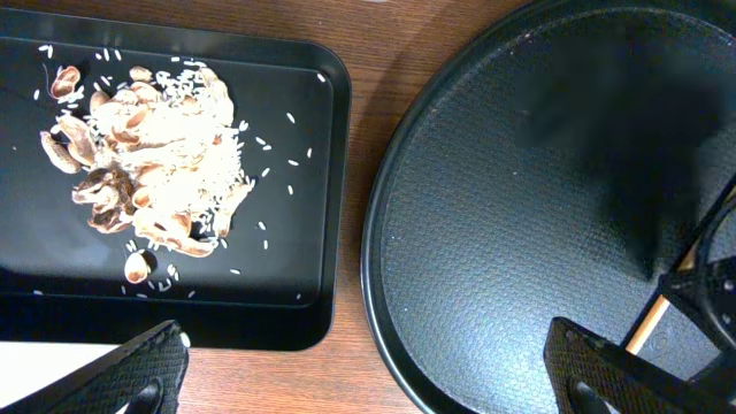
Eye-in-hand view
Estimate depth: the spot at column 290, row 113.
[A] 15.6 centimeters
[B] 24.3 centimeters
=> [B] 24.3 centimeters
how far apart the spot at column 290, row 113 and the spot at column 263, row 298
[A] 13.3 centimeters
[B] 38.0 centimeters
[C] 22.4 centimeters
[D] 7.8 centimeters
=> [A] 13.3 centimeters
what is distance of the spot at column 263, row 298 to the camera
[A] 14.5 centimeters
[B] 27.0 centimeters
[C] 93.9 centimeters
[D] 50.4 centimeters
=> [B] 27.0 centimeters
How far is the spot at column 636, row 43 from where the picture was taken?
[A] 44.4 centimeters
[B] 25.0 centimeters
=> [B] 25.0 centimeters
